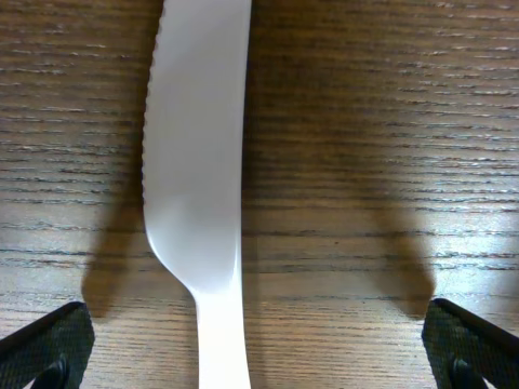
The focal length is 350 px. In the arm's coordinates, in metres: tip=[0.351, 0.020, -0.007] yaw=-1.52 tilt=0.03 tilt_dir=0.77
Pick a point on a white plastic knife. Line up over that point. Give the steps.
White plastic knife: pixel (196, 101)
Spot straight below the gripper: (258, 303)
Offset right in the picture ~ -0.013 m
Offset up in the picture ~ 0.059 m
Picture right, in the arm's axes = (cos(yaw), sin(yaw)) = (cos(-1.52), sin(-1.52)) = (0.051, -0.999)
Picture up, in the arm's axes = (-sin(yaw), cos(yaw)) = (0.999, 0.051)
Move = offset right * picture right + offset up * picture up = -0.013 * (0.051, -0.999) + 0.059 * (0.999, 0.051) = (0.058, 0.016) m
Target = tip + move = (0.351, 0.020) + (0.058, 0.016) = (0.409, 0.036) m
Distance to move = sqrt(0.058**2 + 0.016**2) = 0.060 m
Already lined up (within 0.02 m)? 0.060 >= 0.02, so no
